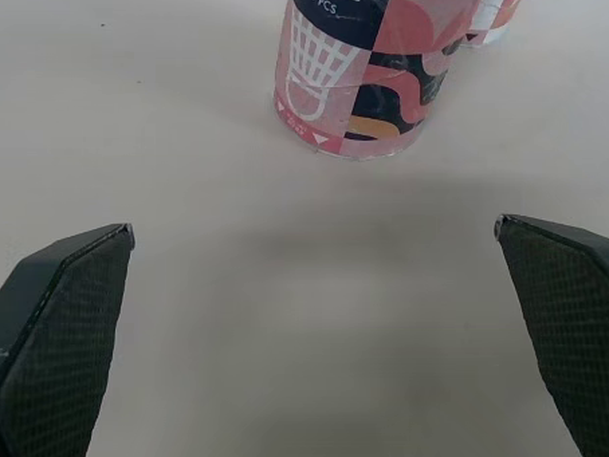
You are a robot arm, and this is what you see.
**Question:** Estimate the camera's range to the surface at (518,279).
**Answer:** Maybe 10.2 centimeters.

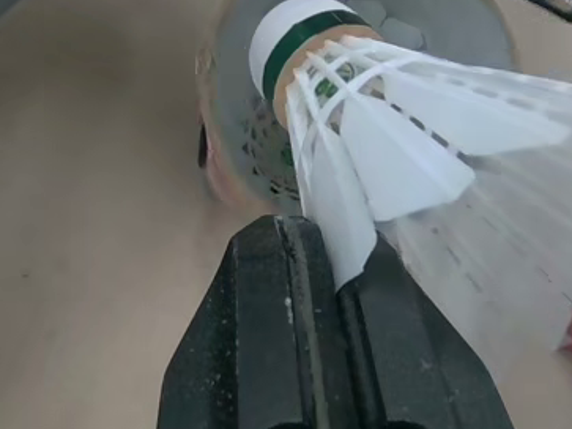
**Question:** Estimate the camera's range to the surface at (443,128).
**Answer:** Maybe 8.9 centimeters.

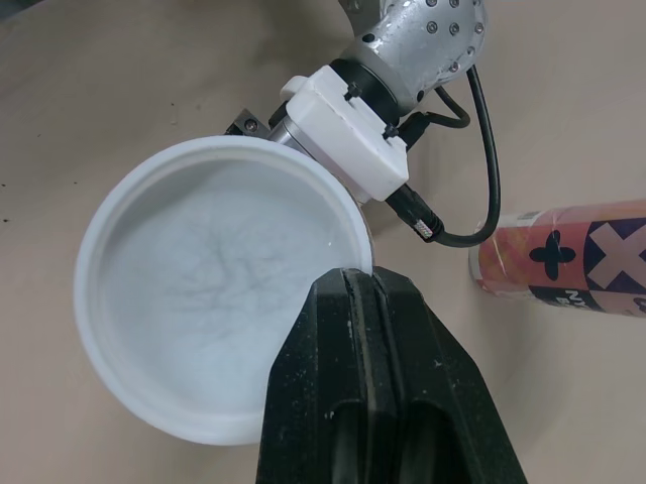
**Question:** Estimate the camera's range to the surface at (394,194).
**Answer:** Maybe 16.0 centimeters.

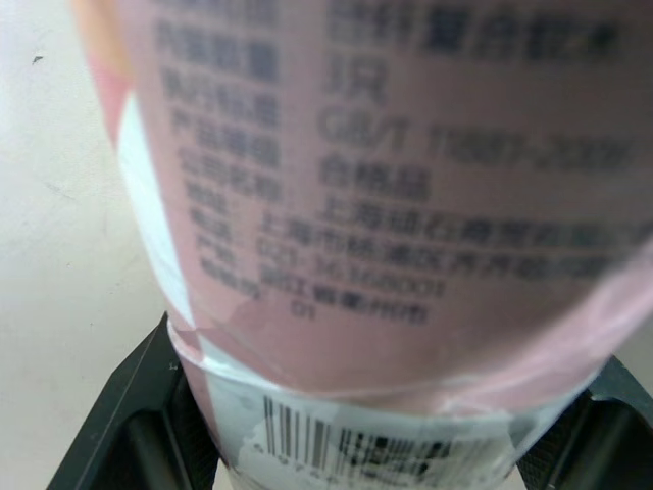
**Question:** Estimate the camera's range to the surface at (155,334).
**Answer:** Maybe 6.9 centimeters.

